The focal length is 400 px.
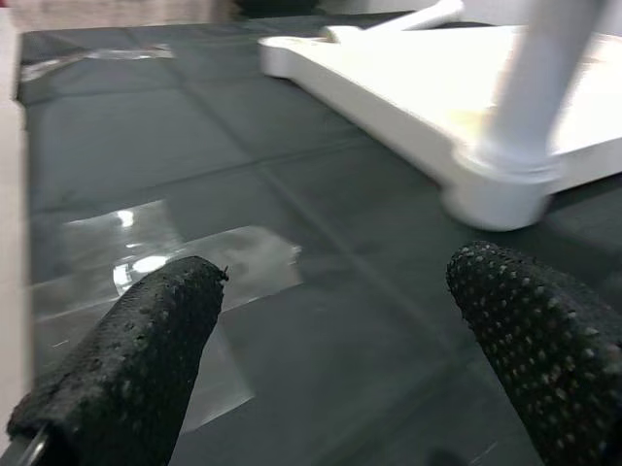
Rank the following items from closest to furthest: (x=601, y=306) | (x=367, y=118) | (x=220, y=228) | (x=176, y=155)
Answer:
1. (x=601, y=306)
2. (x=220, y=228)
3. (x=176, y=155)
4. (x=367, y=118)

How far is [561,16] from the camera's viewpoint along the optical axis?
18.2 cm

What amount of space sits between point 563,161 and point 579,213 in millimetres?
36

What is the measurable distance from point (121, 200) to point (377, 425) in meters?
0.194

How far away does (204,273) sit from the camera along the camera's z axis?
91mm

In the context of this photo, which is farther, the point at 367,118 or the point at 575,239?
the point at 367,118

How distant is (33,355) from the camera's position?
15.4cm

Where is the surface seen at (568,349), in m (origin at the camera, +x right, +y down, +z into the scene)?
(0.041, 0.019, 0.064)

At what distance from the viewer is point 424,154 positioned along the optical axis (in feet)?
0.968

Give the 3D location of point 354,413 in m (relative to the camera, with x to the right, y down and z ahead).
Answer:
(0.015, 0.066, 0.145)

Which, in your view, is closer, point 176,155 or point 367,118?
point 176,155

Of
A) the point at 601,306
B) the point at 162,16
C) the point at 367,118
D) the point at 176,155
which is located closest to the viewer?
the point at 601,306

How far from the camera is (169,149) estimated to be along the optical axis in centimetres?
29.9

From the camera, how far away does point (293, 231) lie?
0.228 m

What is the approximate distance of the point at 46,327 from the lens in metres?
0.164

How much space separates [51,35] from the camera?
0.562 m

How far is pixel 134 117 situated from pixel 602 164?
366 mm

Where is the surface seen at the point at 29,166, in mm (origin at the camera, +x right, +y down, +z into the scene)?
(-195, -45, 271)

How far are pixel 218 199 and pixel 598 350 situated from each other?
22.0cm

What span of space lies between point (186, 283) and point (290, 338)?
9.8 centimetres

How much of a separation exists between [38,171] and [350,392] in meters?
0.252

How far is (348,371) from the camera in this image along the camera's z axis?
0.521ft

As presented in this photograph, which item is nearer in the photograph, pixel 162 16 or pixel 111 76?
pixel 111 76
